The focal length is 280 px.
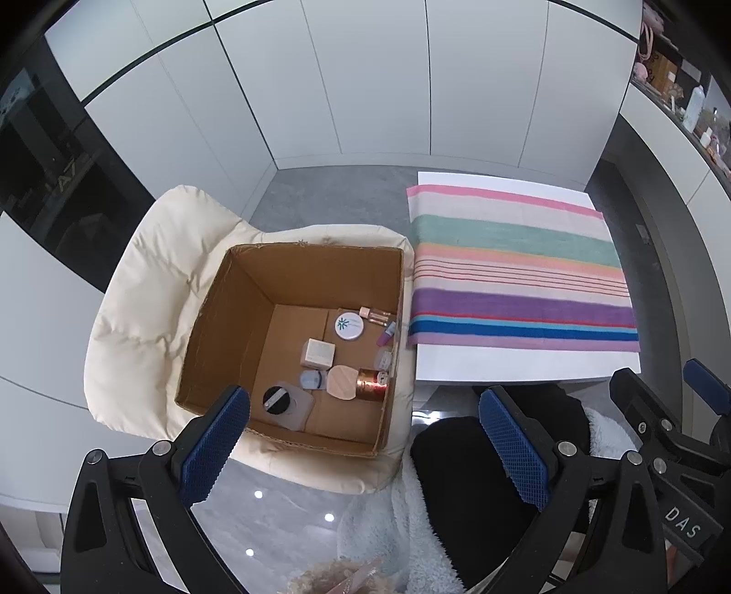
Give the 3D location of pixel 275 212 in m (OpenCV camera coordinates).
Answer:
(-0.457, -0.505, 1.349)

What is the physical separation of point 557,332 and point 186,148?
1.331 metres

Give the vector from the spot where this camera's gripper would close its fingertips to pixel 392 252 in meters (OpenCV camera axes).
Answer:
(0.041, -0.115, 0.262)

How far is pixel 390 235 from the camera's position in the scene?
541 mm

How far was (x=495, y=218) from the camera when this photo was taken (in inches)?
23.55

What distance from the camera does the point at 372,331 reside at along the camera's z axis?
0.567 m

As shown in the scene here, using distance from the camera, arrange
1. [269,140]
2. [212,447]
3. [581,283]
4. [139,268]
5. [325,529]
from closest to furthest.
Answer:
1. [212,447]
2. [139,268]
3. [581,283]
4. [325,529]
5. [269,140]

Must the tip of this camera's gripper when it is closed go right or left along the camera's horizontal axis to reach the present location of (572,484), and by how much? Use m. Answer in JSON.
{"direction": "right", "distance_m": 0.055}

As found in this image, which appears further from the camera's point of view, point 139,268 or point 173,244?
point 173,244

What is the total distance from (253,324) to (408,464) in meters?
0.401

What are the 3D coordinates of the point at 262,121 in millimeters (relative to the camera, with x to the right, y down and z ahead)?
(-539, -1004, 1186)

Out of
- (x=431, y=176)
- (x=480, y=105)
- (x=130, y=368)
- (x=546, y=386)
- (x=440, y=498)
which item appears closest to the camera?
(x=440, y=498)

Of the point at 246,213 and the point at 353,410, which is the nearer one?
the point at 353,410

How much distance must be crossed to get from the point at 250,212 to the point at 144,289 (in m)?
1.072

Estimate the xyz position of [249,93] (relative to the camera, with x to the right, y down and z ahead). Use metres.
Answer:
(-0.574, -1.082, 1.012)

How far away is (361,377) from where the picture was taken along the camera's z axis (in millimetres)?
481

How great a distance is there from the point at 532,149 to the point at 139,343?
1.631 m

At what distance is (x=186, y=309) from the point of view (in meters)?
0.507

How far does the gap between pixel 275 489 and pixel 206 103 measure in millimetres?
1566

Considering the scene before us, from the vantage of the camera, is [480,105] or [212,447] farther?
[480,105]

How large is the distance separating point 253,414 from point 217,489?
683 millimetres

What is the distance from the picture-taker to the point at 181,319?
49.4 centimetres

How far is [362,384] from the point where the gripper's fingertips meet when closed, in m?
0.357

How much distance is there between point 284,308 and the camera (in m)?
0.617

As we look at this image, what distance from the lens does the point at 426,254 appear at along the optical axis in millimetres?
578

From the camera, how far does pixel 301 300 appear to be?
58.7 cm

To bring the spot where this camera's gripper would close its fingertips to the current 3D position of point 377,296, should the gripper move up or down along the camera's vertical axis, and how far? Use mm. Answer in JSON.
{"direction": "up", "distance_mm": 59}
